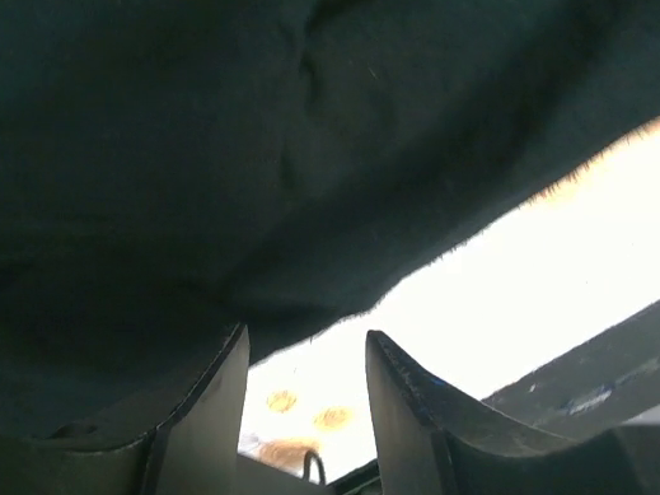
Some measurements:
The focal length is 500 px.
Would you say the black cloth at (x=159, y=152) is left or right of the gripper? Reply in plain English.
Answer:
Looks like left.
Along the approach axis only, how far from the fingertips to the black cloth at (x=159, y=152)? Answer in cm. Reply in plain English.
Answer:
The black cloth at (x=159, y=152) is 4.7cm ahead.
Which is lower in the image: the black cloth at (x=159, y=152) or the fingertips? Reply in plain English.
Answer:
The fingertips are lower in the image.
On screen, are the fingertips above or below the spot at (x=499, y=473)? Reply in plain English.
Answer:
The fingertips appear above the spot at (x=499, y=473) in the image.
